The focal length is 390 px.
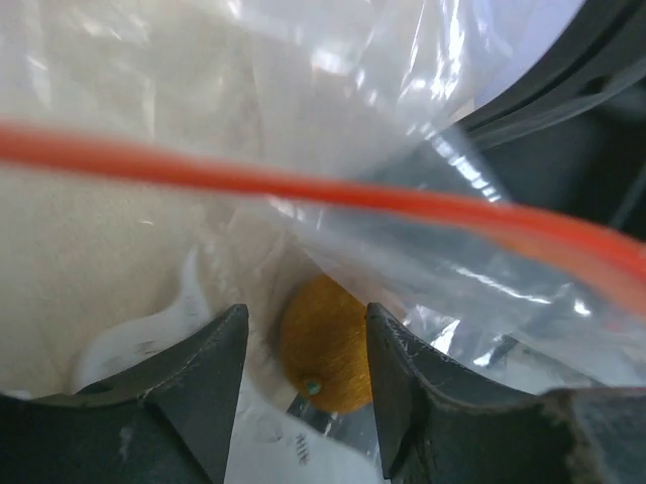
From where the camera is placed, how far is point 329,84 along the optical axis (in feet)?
0.67

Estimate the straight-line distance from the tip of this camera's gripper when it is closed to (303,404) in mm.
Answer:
74

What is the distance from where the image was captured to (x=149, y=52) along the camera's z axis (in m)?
0.12

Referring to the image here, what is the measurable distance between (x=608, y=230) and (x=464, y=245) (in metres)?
0.04

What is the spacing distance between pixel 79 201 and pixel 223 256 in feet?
0.18

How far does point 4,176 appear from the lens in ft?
0.29

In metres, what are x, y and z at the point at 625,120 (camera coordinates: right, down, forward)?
(0.085, -0.036, 0.111)

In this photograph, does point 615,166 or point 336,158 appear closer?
point 615,166

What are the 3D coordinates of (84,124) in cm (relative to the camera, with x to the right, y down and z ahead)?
(-6.5, -3.2, 10.3)

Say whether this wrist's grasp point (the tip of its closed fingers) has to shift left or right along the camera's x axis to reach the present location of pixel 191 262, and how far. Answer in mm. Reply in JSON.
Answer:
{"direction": "left", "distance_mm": 39}

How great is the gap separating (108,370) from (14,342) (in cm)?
2.6

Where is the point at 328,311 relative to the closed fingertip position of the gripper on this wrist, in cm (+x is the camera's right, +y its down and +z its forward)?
(0.8, 0.2, 1.4)

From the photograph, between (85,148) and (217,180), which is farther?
(217,180)

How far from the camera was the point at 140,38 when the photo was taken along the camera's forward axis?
0.12 m

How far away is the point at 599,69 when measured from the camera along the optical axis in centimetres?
10.8

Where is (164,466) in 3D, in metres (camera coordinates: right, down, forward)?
(-0.031, 0.041, 0.073)

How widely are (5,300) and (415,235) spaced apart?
0.12 meters

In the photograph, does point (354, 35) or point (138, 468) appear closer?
point (138, 468)

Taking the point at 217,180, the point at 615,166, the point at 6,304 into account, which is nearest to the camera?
the point at 6,304

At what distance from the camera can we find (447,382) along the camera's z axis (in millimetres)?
76

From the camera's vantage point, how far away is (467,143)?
0.382ft

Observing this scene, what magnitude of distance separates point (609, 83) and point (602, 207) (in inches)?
1.42

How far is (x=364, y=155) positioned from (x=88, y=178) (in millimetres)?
165

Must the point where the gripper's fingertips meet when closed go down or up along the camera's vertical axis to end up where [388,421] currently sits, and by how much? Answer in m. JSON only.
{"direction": "down", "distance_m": 0.026}

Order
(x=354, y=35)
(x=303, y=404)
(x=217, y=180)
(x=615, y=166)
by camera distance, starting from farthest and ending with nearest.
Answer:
1. (x=354, y=35)
2. (x=303, y=404)
3. (x=217, y=180)
4. (x=615, y=166)

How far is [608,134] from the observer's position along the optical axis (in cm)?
11.5

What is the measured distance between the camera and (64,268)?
0.10 meters
